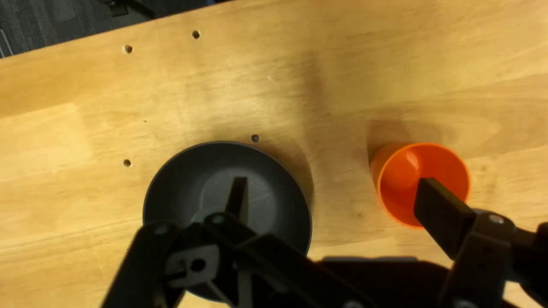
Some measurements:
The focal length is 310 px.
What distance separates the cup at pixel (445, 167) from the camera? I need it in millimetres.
304 mm.

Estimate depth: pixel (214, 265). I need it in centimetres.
11.5 cm.

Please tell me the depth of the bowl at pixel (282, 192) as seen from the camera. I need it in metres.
0.354 m.

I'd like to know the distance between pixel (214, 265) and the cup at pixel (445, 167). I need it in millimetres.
267 mm.

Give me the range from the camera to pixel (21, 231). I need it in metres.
0.416 m.

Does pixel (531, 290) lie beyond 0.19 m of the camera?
No.

